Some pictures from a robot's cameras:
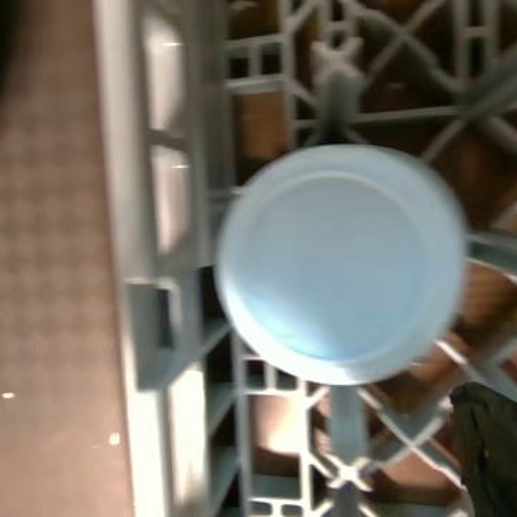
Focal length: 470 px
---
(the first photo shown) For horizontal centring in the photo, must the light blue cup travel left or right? Left.
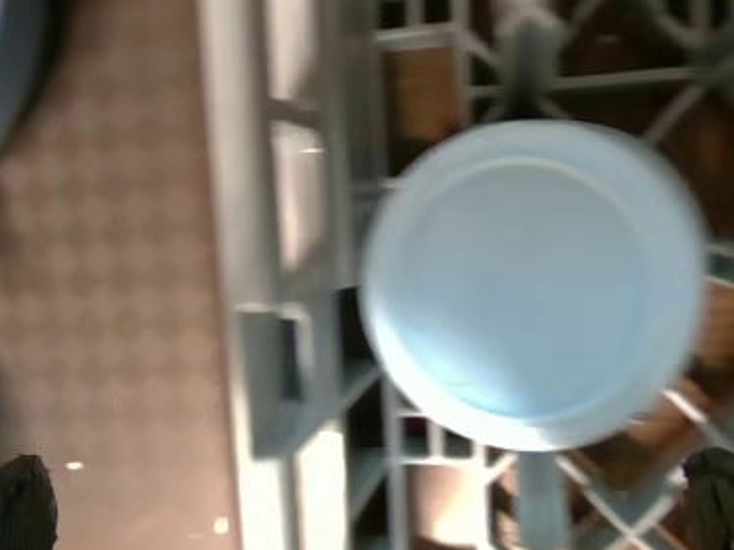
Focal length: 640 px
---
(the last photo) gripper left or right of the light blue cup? Left.
